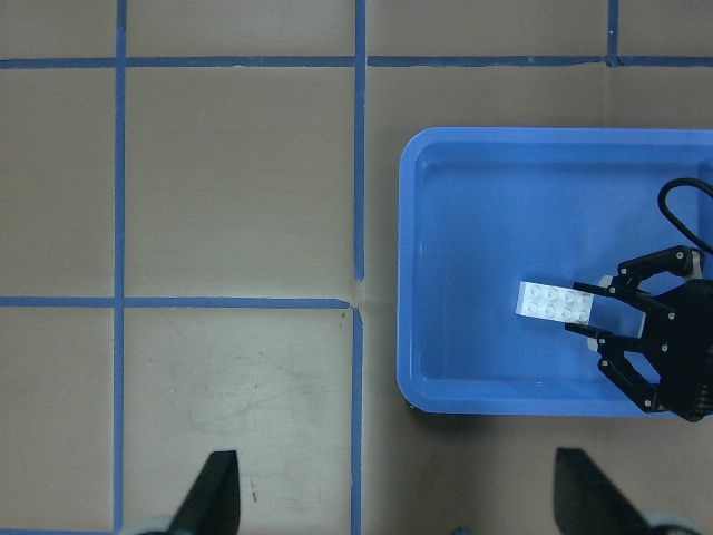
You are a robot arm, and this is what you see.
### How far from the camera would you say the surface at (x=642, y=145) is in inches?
The depth at the surface at (x=642, y=145) is 18.7 inches.

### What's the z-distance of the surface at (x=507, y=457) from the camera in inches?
Relative to the camera, the surface at (x=507, y=457) sits at a depth of 20.0 inches.

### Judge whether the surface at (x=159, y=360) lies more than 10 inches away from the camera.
yes

